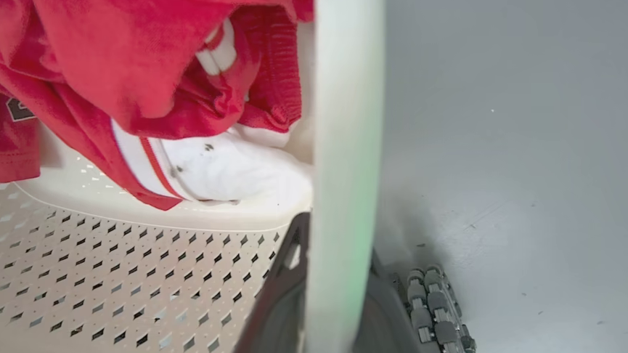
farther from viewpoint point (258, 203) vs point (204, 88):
Point (258, 203).
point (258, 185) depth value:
0.20 m.
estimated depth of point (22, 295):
0.20 m.
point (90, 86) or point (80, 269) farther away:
Point (80, 269).
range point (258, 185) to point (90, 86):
0.09 m.
